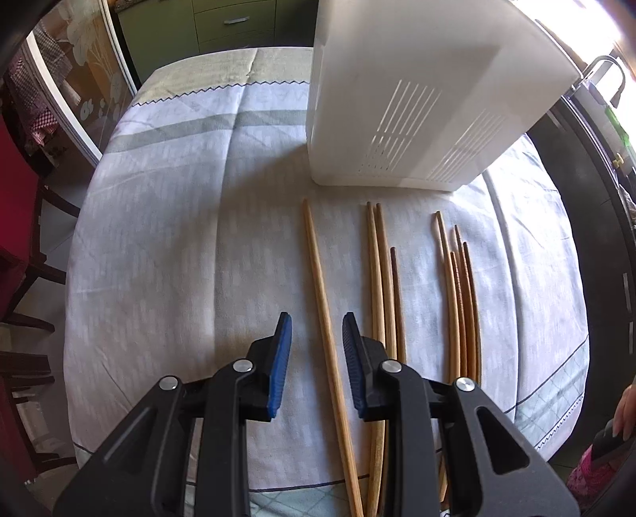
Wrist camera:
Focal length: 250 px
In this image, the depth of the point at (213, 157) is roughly 166 mm.
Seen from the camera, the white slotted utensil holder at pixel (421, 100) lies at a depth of 89 mm.
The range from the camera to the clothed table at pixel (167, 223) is 147 mm.
